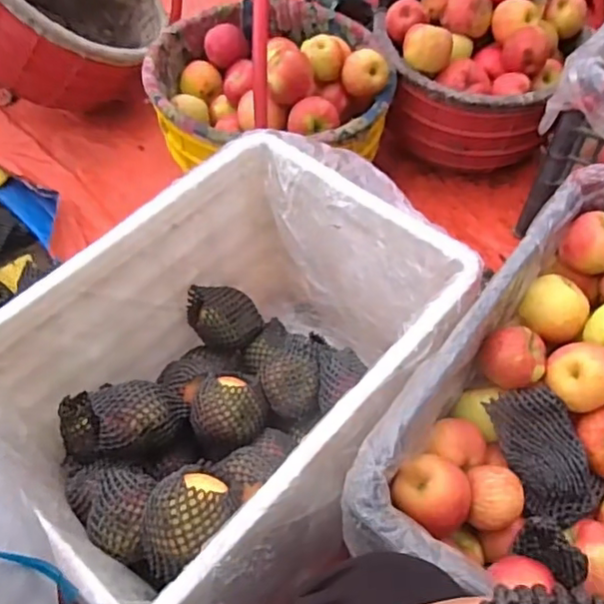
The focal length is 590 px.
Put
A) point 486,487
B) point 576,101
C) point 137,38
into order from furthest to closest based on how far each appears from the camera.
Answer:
point 137,38, point 576,101, point 486,487

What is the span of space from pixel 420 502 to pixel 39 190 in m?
0.850

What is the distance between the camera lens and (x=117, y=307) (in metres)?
0.727

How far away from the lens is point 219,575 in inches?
17.98

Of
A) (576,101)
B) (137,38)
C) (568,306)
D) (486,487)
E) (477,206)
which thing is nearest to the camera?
(486,487)

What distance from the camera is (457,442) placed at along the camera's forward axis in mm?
581

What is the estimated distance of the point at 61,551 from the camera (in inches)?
18.33

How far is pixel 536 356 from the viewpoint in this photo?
0.598 metres

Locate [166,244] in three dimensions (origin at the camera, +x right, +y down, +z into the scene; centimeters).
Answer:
(-16.0, -6.4, 73.6)

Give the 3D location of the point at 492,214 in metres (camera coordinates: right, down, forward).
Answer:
(0.348, -0.151, 1.081)

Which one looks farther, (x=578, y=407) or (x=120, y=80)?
(x=120, y=80)

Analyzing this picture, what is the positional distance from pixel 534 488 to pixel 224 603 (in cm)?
32.5

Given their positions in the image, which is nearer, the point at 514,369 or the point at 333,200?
the point at 514,369

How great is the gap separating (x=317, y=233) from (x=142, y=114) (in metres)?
0.626

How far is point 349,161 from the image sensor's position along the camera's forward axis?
29.21 inches

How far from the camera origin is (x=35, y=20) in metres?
1.010

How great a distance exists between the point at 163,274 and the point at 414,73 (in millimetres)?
539

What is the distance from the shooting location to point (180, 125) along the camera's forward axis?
37.14 inches

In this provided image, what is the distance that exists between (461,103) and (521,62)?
0.394 feet

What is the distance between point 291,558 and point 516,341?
1.016 feet

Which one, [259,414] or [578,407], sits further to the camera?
[259,414]

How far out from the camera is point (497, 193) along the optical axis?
110.7 centimetres

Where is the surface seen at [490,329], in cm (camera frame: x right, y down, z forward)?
(19.7, 3.2, 60.4)
